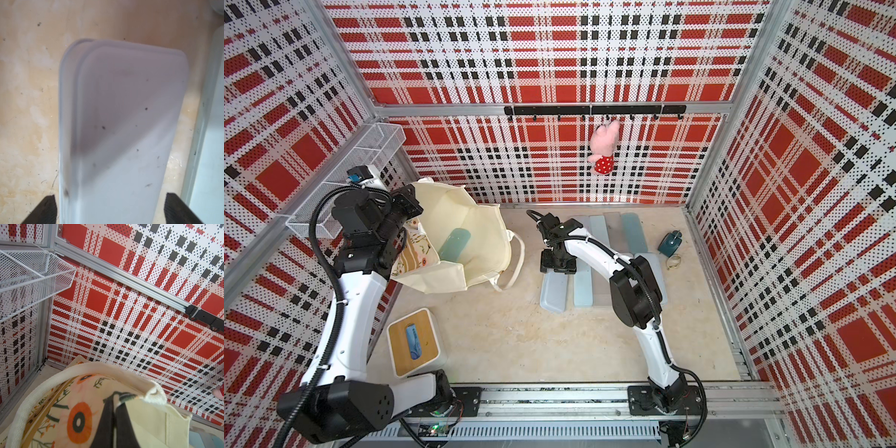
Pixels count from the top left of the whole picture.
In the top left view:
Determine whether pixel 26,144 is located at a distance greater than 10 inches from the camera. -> no
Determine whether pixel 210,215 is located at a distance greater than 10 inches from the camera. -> no
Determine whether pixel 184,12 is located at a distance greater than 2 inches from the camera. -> yes
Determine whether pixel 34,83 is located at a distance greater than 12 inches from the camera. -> no
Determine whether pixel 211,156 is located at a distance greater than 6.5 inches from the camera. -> no
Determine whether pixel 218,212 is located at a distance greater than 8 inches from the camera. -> no
